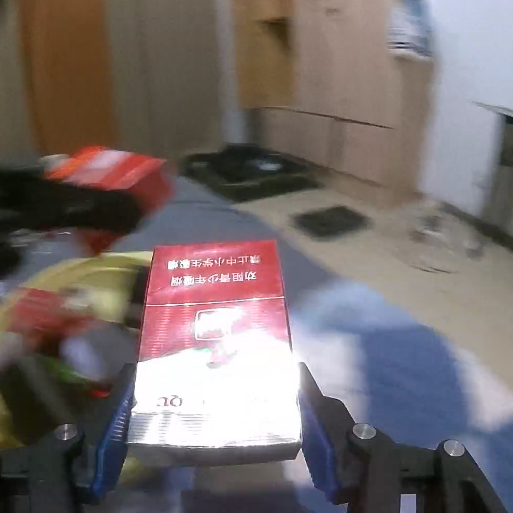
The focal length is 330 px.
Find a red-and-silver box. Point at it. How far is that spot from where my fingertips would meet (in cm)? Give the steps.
Where the fingertips would meet: pixel (216, 377), depth ≈ 12.9 cm
Red-and-silver box: pixel (216, 383), depth ≈ 10.3 cm
Ahead = object depth − fingertip depth = 10.3 − 12.9 = -2.6 cm
Right of the fingertips ≈ 0.0 cm
Down from the fingertips ≈ -0.5 cm
Total distance = √(ahead² + right² + down²) = √((-2.6)² + 0.0² + (-0.5)²) = 2.6 cm
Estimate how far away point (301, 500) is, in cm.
18.7
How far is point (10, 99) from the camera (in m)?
1.339
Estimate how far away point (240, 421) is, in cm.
9.5
